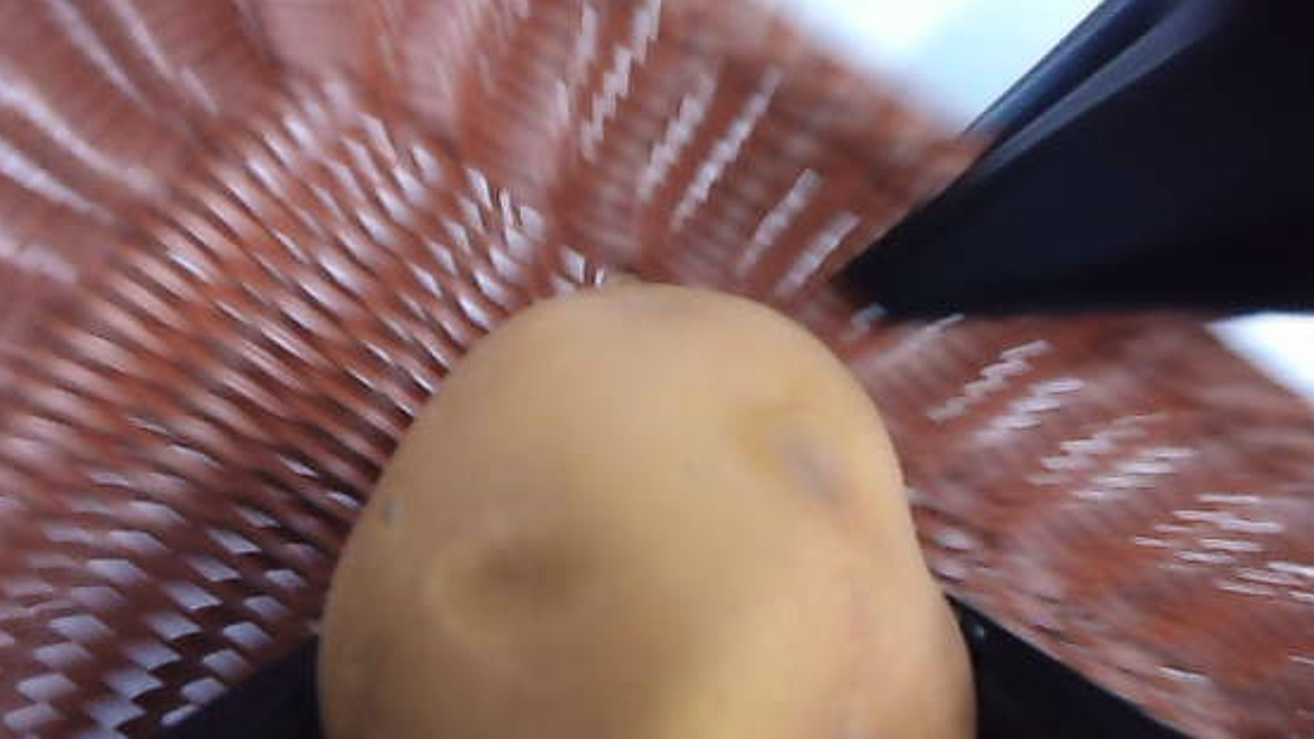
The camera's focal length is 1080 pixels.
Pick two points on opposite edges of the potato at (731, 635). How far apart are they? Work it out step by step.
Actual span ≈ 5.8 cm
Edge pixels: (324, 635), (956, 635)
Apparent span = 956 − 324 = 632 px
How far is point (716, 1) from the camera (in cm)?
16.5
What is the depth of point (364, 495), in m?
0.19
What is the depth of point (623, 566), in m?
0.08
